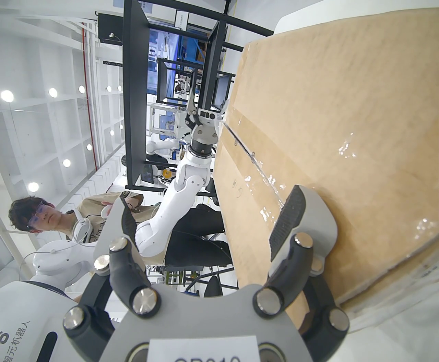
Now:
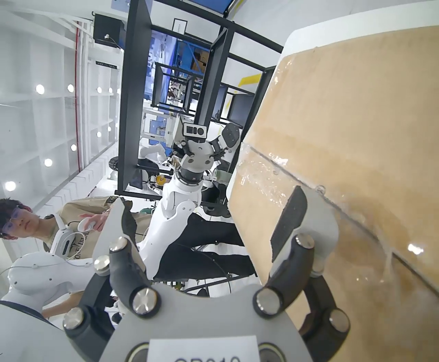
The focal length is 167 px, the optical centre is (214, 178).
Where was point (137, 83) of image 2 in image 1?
[138, 78]
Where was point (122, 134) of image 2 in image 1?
[127, 129]
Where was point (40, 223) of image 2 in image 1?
[62, 217]
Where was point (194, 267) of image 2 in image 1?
[205, 255]
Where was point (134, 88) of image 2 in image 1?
[135, 86]
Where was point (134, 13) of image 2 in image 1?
[128, 13]
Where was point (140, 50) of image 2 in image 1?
[138, 45]
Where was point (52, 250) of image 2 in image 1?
[72, 241]
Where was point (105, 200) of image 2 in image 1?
[118, 194]
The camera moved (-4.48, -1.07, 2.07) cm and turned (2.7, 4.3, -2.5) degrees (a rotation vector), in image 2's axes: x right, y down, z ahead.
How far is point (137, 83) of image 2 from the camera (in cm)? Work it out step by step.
In image 1: (138, 78)
Lens distortion: too large to triangulate
Estimated depth ~ 69.6 cm
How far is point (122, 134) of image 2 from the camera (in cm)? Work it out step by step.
In image 1: (127, 129)
Lens distortion: small
Corrected for the turn = (127, 129) rotated by (-2.7, -4.3, 2.5) degrees = (114, 131)
Parallax in x = 114 - 122 = -8 px, too small to triangulate
Estimated depth ~ 67.2 cm
